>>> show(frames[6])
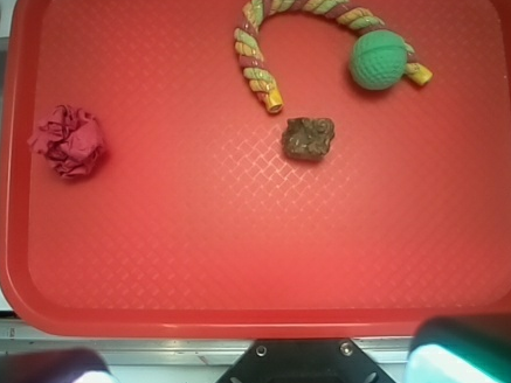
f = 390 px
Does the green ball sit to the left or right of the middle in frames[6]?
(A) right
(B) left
A
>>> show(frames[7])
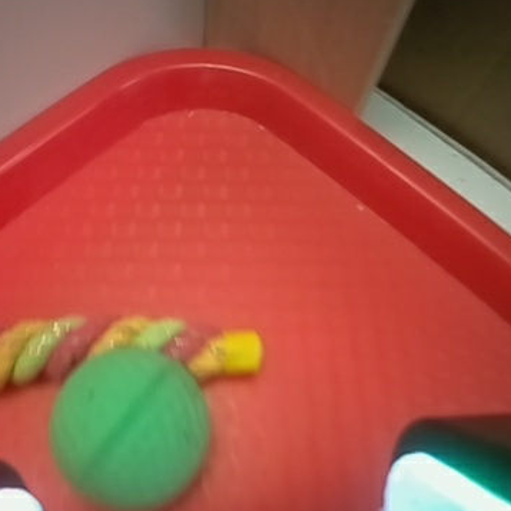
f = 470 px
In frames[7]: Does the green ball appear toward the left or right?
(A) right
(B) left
B
